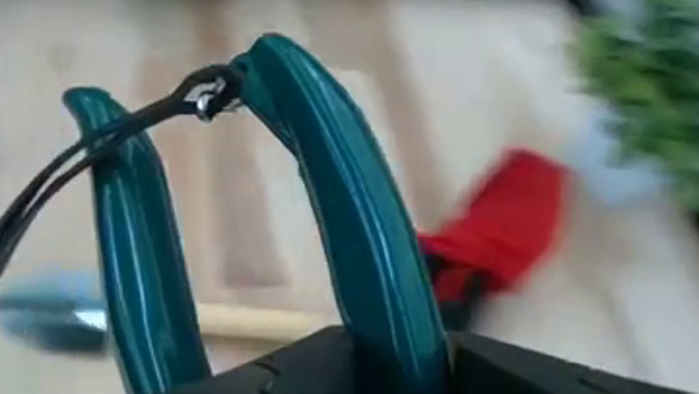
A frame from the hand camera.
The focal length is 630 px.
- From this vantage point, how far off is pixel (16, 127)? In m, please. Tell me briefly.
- The camera is separated from pixel (16, 127) by 0.404 metres.
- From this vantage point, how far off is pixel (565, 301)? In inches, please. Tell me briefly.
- Measured from the camera, pixel (565, 301) is 16.3 inches away.
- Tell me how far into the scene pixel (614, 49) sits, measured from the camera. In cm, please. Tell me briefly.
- Looking through the camera, pixel (614, 49) is about 40.6 centimetres away.
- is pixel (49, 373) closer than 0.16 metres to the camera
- no
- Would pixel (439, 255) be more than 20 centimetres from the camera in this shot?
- yes
